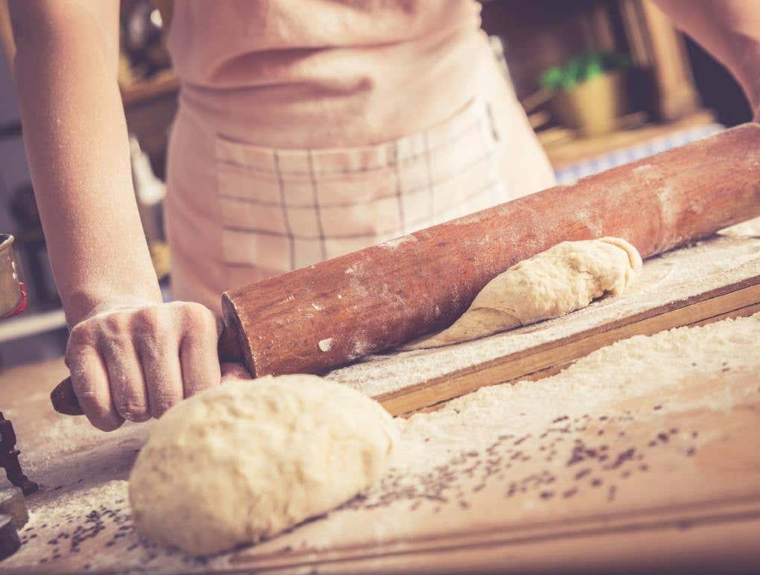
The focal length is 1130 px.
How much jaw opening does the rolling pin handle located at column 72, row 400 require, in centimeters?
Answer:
It measures about 2.4 centimeters.
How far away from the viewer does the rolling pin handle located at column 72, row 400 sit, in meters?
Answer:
I'd say 0.722 meters.
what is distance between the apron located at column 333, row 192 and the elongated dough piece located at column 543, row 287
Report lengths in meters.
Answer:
Around 0.262 meters.
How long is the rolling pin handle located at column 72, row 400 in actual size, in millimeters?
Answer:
That's around 125 millimeters.
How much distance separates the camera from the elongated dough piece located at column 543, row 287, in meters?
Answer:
I'd say 0.758 meters.
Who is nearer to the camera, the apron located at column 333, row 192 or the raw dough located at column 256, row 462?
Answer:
The raw dough is closer to the camera.
